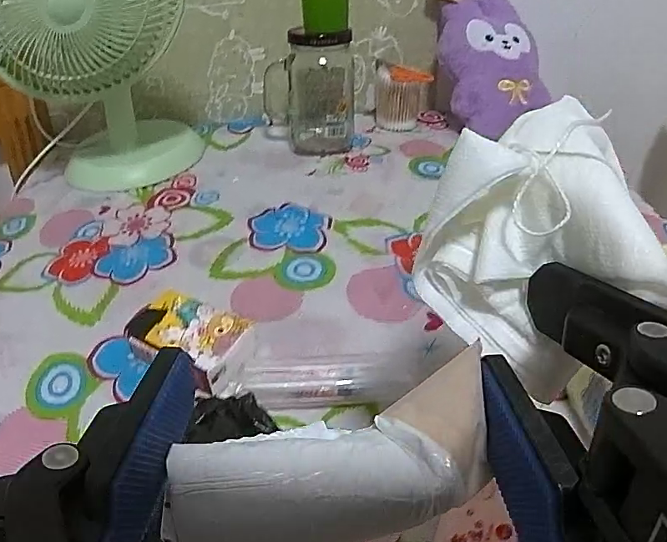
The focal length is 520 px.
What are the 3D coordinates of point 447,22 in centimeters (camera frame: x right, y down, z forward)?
(14.9, -31.7, 59.6)

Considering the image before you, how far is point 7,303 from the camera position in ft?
1.17

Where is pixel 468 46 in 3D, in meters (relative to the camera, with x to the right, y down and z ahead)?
(0.168, -0.273, 0.573)

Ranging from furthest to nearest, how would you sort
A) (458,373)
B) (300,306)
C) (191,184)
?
(191,184) → (300,306) → (458,373)

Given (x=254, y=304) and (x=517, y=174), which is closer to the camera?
(x=517, y=174)

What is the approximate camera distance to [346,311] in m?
0.36

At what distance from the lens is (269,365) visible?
0.32 m

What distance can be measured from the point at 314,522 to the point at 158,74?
25.81 inches

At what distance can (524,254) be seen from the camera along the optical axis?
12.3 centimetres

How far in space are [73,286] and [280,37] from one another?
1.396 ft

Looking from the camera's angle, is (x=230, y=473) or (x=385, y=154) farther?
(x=385, y=154)

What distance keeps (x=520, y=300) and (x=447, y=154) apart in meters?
0.48

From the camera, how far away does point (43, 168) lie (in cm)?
56.8

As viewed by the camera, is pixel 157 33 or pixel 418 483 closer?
pixel 418 483

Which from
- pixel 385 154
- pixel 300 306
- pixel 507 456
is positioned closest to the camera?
pixel 507 456

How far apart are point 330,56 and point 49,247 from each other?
0.35 m

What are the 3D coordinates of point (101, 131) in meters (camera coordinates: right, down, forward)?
(-0.299, -0.174, 0.594)

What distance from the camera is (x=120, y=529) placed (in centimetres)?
7.1

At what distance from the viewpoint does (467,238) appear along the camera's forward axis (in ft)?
0.43

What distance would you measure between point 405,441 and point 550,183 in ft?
0.23

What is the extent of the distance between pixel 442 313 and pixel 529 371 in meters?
0.03

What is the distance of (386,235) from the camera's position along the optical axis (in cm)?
43.7

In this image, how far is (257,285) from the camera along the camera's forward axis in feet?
1.27
